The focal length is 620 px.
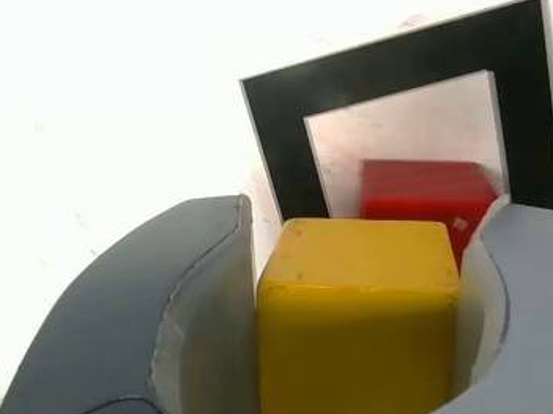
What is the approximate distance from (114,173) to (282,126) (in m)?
0.07

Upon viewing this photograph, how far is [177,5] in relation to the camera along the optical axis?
0.679 ft

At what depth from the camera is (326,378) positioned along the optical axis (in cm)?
11.8

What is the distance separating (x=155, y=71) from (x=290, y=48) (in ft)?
0.16

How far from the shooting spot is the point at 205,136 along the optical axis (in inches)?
8.72

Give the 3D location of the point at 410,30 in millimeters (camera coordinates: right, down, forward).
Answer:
(42, -56, 202)

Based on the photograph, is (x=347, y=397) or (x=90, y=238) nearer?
(x=347, y=397)

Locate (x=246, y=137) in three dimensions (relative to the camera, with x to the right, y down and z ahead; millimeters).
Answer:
(-11, -24, 220)

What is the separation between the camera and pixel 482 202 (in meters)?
0.18

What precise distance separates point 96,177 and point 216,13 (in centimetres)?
7.5

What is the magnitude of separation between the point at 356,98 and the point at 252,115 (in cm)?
3.6

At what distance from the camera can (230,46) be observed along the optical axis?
210mm

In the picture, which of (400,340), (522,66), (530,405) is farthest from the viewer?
(522,66)

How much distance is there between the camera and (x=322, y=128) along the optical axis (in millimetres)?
216

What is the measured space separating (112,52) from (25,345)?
0.14m

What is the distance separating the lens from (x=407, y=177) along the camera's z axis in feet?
0.65

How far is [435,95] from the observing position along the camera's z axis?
208 mm

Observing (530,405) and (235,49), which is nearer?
(530,405)

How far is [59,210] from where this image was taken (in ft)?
0.78

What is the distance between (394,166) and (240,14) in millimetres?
71

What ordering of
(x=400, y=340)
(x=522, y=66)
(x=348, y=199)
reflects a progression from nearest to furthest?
(x=400, y=340)
(x=522, y=66)
(x=348, y=199)

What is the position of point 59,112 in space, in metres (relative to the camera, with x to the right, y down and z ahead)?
(-0.079, -0.034, 0.224)
